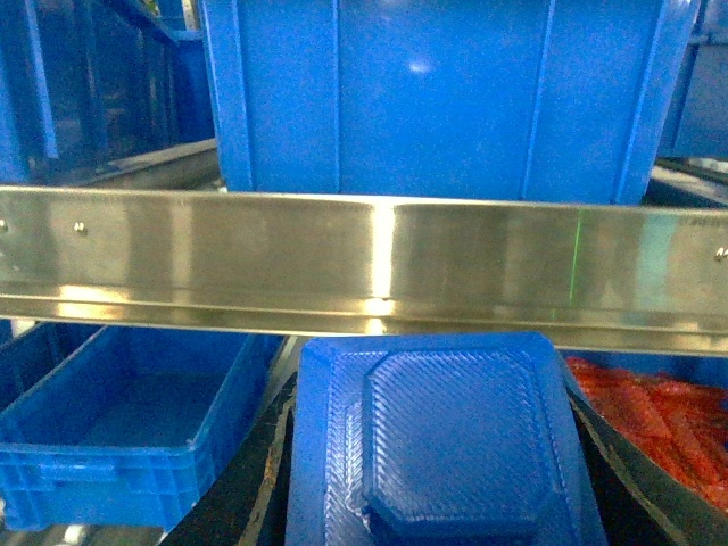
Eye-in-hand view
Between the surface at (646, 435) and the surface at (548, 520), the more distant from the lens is the surface at (646, 435).
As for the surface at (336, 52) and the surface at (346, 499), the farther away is the surface at (336, 52).
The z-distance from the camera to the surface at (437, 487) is 6.4 cm.
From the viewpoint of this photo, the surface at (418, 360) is 7.4 cm away.
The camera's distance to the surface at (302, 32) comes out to 30.0 cm.
